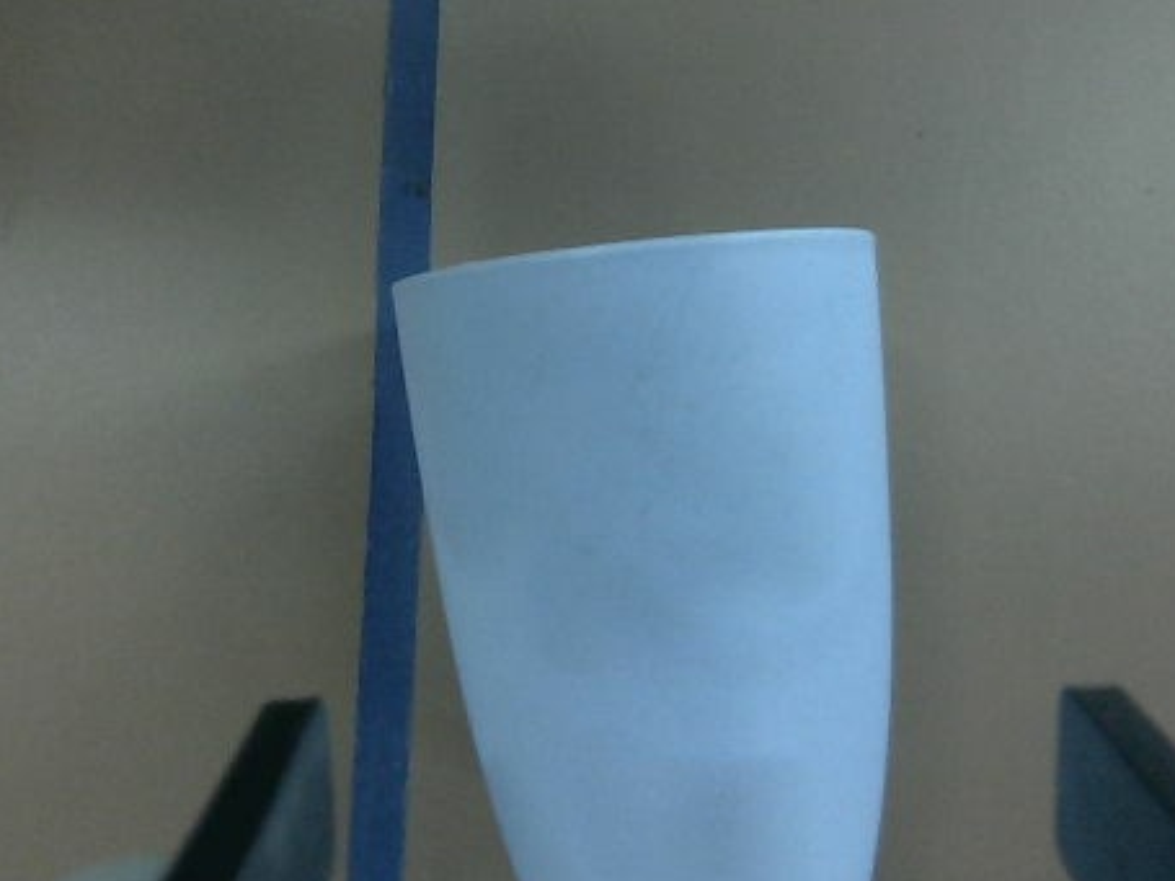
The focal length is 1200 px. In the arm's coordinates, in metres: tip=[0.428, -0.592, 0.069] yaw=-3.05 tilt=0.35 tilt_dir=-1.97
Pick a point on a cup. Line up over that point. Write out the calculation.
Cup: pixel (657, 572)
Spot straight below the gripper: (670, 713)
Gap right in the image ~ -0.002 m
Gap up in the image ~ 0.020 m
Image right, in the arm's axes = (cos(yaw), sin(yaw)) = (cos(-3.05), sin(-3.05)) = (-0.996, -0.091)
Image up, in the arm's axes = (-sin(yaw), cos(yaw)) = (0.091, -0.996)
Move = gap right * image right + gap up * image up = -0.002 * (-0.996, -0.091) + 0.020 * (0.091, -0.996) = (0.004, -0.020) m
Target = tip + move = (0.428, -0.592) + (0.004, -0.020) = (0.432, -0.612) m
Length of the move = sqrt(0.004**2 + (-0.020)**2) = 0.02040 m
Lined up before moving (within 0.02 m)? 0.02040 >= 0.02, so no
